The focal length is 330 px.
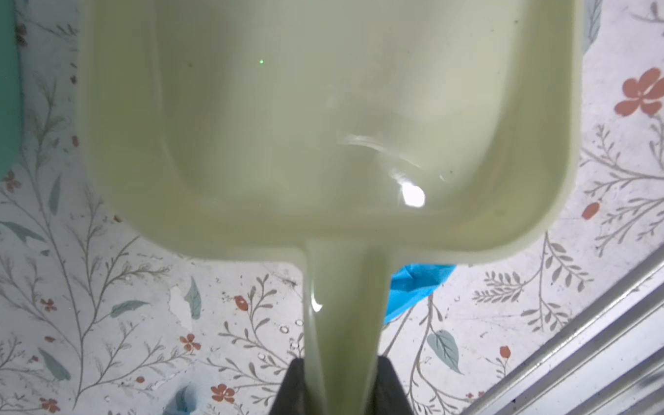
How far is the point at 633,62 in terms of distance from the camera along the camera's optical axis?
0.12 meters

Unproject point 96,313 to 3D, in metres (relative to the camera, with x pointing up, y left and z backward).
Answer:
(-0.067, 0.160, -0.233)

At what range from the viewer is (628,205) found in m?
0.15

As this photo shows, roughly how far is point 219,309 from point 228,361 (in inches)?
1.67

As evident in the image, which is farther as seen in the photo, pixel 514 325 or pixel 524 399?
pixel 524 399

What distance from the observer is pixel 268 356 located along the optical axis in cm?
22.3

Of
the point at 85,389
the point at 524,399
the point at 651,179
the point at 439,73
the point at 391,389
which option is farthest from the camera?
the point at 85,389

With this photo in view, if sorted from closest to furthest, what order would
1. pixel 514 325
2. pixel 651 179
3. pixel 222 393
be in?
pixel 651 179 → pixel 514 325 → pixel 222 393

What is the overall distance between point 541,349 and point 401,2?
0.19 m

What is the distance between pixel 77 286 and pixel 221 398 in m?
0.12

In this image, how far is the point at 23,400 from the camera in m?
0.29

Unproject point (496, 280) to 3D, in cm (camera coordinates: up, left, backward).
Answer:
(-3.6, -8.6, -17.3)

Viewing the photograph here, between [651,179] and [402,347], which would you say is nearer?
[651,179]

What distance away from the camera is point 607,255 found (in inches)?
6.21

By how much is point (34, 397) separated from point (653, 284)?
0.44 meters

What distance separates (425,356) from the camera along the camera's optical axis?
7.94 inches

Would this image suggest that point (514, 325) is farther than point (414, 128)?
Yes

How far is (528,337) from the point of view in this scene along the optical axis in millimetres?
185

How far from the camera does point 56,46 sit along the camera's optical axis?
0.16 metres

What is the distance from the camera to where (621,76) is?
4.97 inches

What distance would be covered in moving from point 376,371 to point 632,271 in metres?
0.15

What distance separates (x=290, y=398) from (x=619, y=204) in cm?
16.2

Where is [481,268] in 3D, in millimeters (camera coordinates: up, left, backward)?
(-30, -78, -172)
